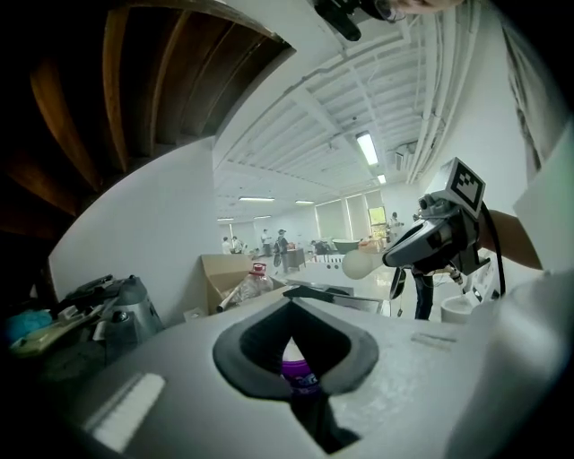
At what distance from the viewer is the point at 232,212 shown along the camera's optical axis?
4.331 meters

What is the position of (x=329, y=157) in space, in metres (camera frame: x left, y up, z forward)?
(-0.883, 1.534, 2.544)

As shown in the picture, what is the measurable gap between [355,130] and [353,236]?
372.7cm

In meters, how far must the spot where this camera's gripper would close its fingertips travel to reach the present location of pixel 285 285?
1.059

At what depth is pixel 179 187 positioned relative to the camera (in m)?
1.085

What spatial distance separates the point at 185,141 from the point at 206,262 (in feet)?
4.162

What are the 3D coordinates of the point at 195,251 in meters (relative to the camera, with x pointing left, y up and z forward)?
(0.914, -0.207, 1.181)

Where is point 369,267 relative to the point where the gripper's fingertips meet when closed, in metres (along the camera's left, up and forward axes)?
(-0.117, -0.002, 0.071)

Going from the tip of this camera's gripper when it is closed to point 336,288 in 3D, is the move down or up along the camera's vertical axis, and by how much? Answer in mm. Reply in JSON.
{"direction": "down", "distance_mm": 518}

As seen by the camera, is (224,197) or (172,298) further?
(224,197)

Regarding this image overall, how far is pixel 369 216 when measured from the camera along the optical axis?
166.66 inches

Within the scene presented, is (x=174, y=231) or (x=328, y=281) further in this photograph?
(x=328, y=281)

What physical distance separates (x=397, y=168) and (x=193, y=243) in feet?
14.684

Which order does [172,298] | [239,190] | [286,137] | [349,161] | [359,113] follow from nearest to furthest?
[172,298], [359,113], [286,137], [349,161], [239,190]

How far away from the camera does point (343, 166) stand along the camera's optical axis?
2984mm

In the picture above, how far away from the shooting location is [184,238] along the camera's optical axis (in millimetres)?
1109

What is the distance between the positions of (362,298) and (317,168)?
3.125m

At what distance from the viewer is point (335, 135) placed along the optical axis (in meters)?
1.566

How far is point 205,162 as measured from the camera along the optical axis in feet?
4.343

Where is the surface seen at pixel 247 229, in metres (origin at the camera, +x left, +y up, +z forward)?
(1.435, 0.026, 4.821)

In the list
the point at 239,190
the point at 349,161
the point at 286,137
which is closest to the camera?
the point at 286,137

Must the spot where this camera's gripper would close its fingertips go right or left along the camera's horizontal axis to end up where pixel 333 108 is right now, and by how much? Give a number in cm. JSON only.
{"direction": "right", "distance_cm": 55.5}

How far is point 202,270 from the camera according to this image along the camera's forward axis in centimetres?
120.9

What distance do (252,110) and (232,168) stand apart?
1374 mm

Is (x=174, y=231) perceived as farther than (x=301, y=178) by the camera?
No

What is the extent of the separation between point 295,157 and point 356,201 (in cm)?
302.3

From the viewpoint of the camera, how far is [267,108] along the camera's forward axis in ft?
3.242
